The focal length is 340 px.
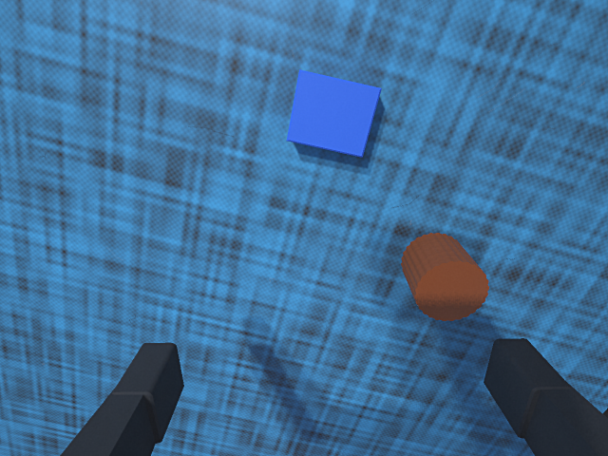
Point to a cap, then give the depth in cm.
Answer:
[444,277], 12.6 cm

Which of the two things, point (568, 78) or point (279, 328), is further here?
point (279, 328)

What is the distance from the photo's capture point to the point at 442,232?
0.476 feet

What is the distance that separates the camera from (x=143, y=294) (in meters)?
0.17

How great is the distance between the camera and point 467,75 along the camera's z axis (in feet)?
0.40

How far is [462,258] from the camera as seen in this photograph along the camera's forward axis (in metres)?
0.12

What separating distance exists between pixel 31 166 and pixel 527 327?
0.24 meters

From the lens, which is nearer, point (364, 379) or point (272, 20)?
point (272, 20)

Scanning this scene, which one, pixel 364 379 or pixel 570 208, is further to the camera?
pixel 364 379

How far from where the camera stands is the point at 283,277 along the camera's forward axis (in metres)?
0.16

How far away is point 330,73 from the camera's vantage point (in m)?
0.12

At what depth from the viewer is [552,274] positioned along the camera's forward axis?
15.1 centimetres

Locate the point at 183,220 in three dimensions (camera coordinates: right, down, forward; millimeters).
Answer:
(-53, -3, 149)

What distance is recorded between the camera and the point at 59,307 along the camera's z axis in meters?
0.17

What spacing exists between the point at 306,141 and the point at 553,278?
128 mm

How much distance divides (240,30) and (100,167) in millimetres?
81

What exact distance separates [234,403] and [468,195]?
0.17 meters

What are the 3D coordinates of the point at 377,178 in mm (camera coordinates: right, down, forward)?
(30, -20, 137)

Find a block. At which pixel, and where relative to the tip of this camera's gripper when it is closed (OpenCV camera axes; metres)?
[332, 113], offset (0.000, -0.083, 0.008)
